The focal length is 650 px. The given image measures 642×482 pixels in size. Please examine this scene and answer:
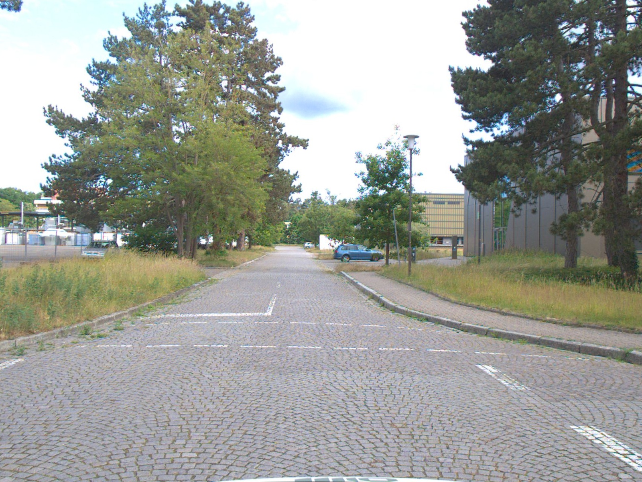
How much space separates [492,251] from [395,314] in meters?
34.0

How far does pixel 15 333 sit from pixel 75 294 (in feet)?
10.2

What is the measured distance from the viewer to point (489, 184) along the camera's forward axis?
89.3ft

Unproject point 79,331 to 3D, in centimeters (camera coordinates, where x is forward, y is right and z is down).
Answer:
(1074, -402, 144)

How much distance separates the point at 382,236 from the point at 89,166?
19785mm

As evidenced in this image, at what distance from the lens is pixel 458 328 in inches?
530

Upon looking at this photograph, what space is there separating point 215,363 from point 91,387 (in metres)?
1.80

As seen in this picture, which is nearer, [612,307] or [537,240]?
[612,307]

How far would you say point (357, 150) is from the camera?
1460 inches

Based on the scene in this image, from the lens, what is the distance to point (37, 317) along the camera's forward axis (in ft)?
35.2

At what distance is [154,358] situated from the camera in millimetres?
8684

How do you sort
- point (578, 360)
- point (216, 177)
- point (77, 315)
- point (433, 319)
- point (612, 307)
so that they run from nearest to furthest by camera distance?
1. point (578, 360)
2. point (77, 315)
3. point (612, 307)
4. point (433, 319)
5. point (216, 177)

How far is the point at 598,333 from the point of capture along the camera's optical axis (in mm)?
11884

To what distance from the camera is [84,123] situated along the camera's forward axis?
4802 centimetres

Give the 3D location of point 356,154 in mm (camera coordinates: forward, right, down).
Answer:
(37133, 2020, -4703)

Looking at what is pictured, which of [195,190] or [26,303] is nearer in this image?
[26,303]

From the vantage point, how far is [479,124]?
1122 inches

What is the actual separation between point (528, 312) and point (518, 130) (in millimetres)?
17900

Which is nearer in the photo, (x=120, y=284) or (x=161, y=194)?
(x=120, y=284)

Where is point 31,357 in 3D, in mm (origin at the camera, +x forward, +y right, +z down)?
(8956, -4021, 1540)

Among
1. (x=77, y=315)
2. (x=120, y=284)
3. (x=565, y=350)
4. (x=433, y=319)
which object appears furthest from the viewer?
(x=120, y=284)

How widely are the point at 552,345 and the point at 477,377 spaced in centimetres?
440

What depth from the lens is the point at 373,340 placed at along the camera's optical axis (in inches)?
425
